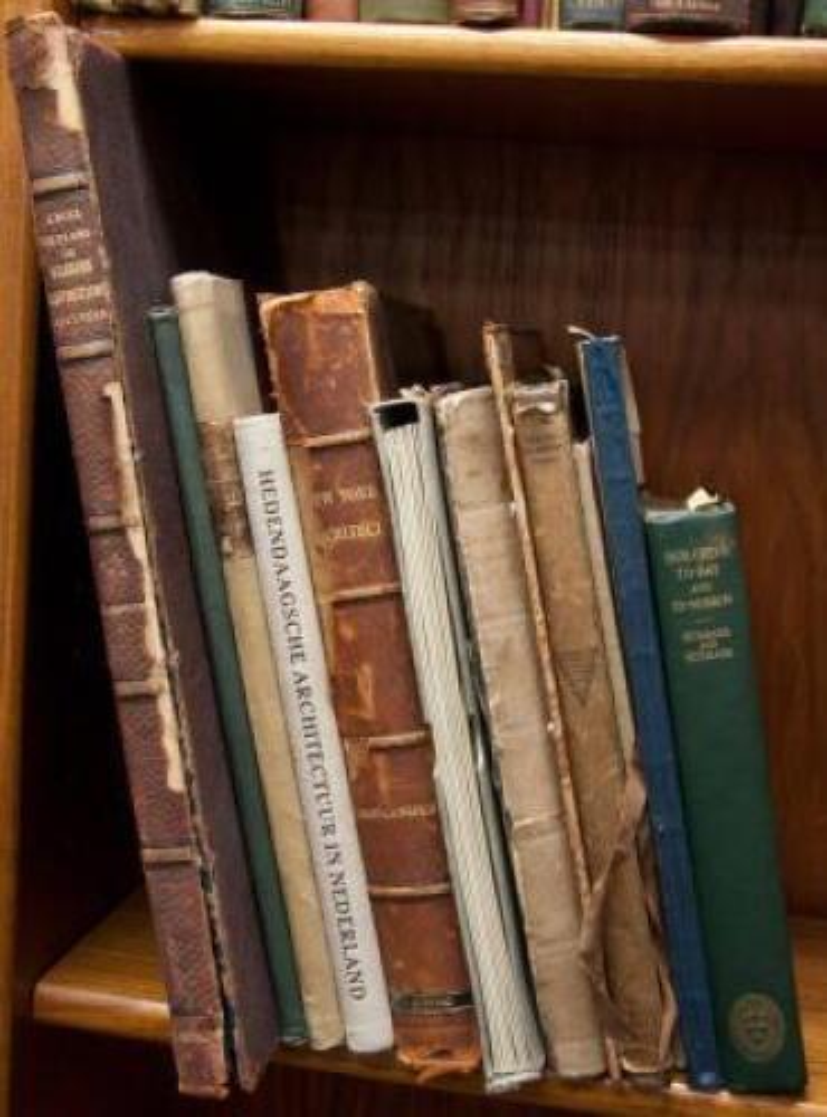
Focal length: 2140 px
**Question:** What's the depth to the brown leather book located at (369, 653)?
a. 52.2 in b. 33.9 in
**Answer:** b

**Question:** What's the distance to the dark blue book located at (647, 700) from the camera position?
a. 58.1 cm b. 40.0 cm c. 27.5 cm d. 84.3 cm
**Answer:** d

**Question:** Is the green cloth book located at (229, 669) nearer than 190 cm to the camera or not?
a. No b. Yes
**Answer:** b

